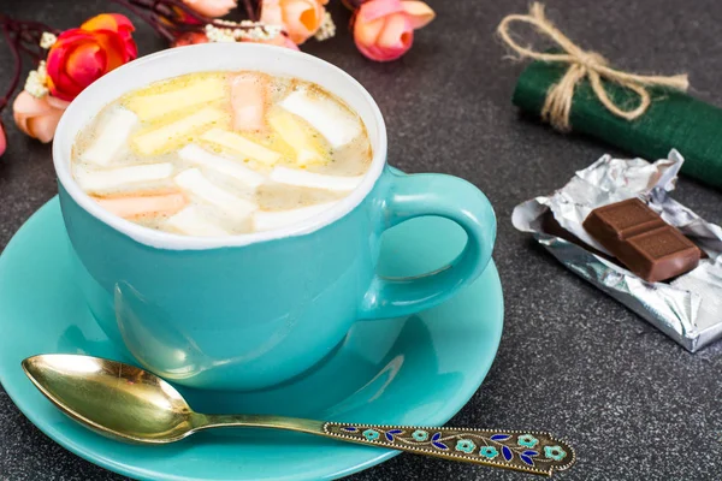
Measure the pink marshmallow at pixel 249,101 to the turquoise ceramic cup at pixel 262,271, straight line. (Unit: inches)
The distance is about 3.0 inches.
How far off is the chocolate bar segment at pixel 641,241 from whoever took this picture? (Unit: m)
0.397 meters.
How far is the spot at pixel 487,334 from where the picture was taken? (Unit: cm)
Close to 35.1 centimeters.
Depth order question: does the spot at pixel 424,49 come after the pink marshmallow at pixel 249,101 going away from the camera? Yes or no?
yes
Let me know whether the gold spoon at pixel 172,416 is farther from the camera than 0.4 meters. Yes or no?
no
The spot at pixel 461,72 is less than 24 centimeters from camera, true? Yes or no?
no
